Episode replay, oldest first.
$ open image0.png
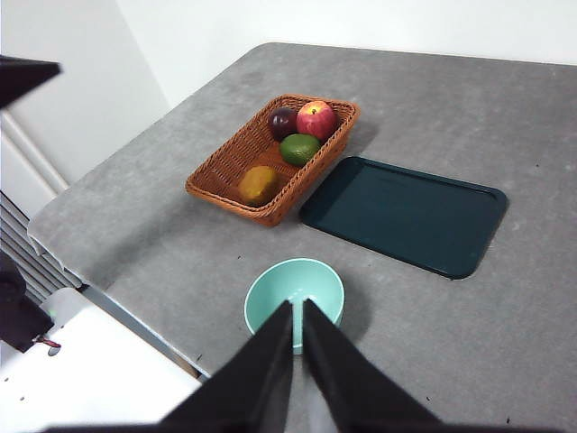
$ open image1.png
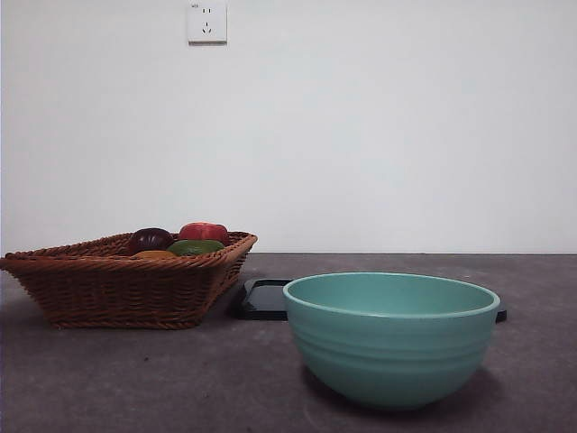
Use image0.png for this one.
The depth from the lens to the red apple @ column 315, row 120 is 68.4 centimeters.
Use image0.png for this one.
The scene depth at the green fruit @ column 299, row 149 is 67.1 centimeters.
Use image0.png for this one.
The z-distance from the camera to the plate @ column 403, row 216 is 58.6 centimeters.
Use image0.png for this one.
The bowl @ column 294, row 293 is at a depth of 52.2 centimeters.
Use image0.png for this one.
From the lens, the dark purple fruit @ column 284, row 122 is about 72.2 centimeters away.
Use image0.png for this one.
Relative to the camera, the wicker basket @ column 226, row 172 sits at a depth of 72.1 centimeters.
